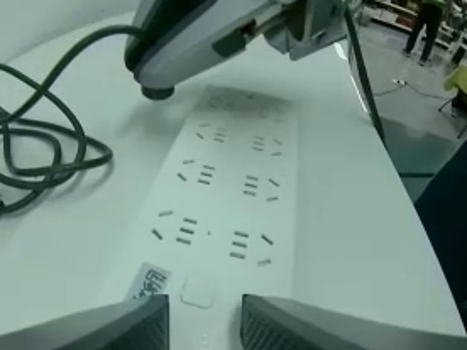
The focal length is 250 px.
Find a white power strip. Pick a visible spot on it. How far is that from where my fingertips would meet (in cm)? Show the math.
Where the fingertips would meet: pixel (227, 285), depth: about 11.0 cm
White power strip: pixel (215, 227), depth: about 14.6 cm
Ahead = object depth - fingertip depth = 14.6 - 11.0 = 3.6 cm
Right of the fingertips: about -0.5 cm
Down from the fingertips: about -1.9 cm
Distance = sqrt(ahead^2 + right^2 + down^2) = sqrt(3.6^2 + (-0.5)^2 + (-1.9)^2) = 4.1 cm
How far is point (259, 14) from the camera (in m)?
0.129
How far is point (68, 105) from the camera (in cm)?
24.6
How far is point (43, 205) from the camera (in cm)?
16.1
